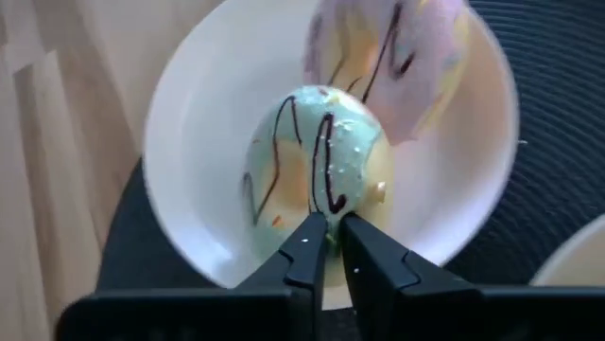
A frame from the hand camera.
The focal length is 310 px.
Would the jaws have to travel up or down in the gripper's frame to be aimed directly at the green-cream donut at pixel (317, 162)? In gripper coordinates, pointing straight at the green-cream donut at pixel (317, 162) requires the gripper to move up.
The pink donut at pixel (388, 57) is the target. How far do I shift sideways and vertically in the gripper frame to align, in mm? In the end effector's frame, pointing the fingers straight at the pink donut at pixel (388, 57) calls for a shift of 24 mm to the right and 55 mm up.
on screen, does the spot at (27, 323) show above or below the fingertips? The spot at (27, 323) appears below the fingertips in the 2D image.
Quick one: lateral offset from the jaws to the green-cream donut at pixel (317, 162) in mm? Roughly 7 mm to the left.
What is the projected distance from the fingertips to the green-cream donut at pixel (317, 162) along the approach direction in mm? 8 mm from the fingertips.
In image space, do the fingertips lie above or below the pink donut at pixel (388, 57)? The fingertips appear below the pink donut at pixel (388, 57) in the image.
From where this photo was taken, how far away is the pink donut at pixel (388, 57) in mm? The camera is 132 mm from the pink donut at pixel (388, 57).
